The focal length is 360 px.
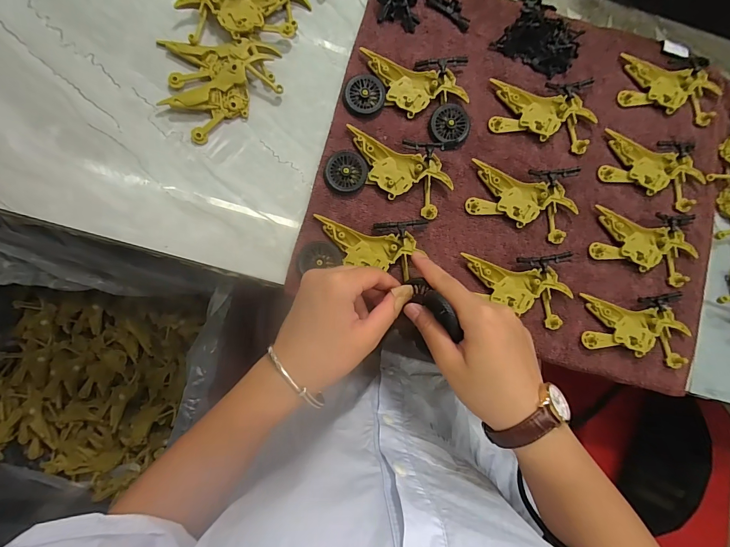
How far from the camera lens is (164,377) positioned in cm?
64.7

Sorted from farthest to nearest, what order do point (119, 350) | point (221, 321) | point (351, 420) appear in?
point (119, 350)
point (221, 321)
point (351, 420)

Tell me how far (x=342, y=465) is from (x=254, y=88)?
0.33 metres

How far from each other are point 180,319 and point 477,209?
55.7cm

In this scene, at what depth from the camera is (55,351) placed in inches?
24.55

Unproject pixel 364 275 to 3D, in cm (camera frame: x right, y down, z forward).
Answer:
(0.0, 0.1, 25.9)

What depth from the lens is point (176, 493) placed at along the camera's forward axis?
0.772ft

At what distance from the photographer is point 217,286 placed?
0.40 meters

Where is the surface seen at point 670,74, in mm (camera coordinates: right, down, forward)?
(304, -198, 353)

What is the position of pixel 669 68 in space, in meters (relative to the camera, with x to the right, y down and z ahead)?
(0.303, -0.205, 0.353)

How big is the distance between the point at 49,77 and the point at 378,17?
0.30 meters

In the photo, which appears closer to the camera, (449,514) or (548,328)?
(449,514)

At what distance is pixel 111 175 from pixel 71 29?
0.14 metres

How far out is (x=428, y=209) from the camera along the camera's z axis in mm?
324

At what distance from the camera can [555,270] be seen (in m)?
0.34

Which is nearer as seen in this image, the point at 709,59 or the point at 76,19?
the point at 76,19

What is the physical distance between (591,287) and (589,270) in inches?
0.65

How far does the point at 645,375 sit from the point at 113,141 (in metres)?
0.53

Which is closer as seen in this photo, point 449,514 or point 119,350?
point 449,514

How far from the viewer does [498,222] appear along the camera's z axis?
33.5 centimetres

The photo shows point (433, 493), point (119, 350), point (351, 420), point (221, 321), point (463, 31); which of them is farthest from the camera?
point (119, 350)

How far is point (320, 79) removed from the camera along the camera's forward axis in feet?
1.08

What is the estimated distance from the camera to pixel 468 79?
0.34 metres
